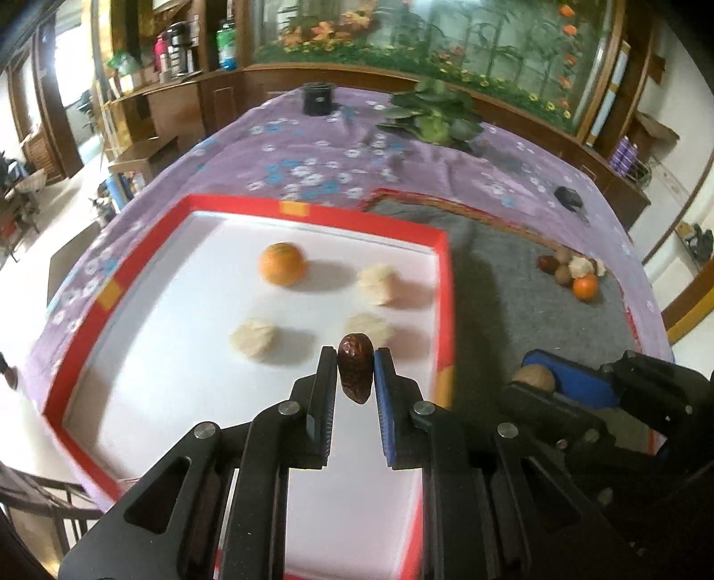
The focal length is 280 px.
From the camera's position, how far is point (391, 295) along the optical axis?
0.188 m

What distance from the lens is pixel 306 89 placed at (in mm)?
413

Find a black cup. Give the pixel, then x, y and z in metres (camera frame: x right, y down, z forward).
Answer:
(317,98), at (-0.067, -0.363, 0.423)

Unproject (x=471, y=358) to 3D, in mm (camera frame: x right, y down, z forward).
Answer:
(88, 50, 188)

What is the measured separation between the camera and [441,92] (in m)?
0.332

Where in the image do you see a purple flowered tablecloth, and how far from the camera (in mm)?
[312,152], 352 mm

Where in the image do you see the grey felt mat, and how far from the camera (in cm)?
(513,295), 23.1 cm

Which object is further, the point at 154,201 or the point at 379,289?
the point at 154,201

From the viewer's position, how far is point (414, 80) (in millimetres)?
957

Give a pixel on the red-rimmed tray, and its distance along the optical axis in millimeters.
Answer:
(312, 211), 234 millimeters

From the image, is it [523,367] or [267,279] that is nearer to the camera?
[523,367]

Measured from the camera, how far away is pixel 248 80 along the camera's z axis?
1.039 metres

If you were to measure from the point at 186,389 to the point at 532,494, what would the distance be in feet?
0.608

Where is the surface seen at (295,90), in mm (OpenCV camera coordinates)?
(-141, -492, 531)

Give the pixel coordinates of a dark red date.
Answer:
(353, 373)

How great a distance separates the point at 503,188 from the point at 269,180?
1.053 ft

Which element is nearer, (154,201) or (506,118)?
(154,201)

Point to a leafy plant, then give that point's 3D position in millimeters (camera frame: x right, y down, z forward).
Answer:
(435,118), at (131, -276, 364)

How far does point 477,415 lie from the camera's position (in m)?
0.162

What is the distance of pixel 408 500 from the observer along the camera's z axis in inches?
4.72

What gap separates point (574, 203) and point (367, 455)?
51.3 centimetres

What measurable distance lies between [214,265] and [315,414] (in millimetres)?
183

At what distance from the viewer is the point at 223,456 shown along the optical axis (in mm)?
63
